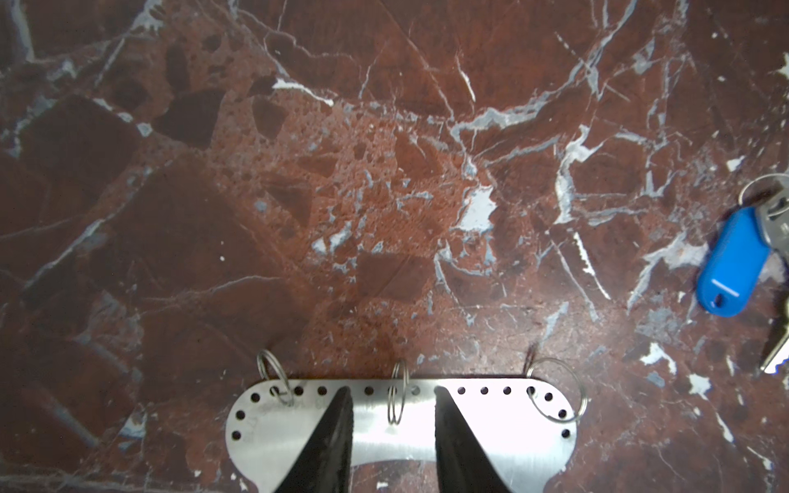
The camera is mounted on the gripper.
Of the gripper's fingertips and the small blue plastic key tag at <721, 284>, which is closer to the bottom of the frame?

the gripper's fingertips

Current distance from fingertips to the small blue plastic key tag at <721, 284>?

152 millimeters

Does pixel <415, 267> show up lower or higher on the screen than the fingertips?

higher

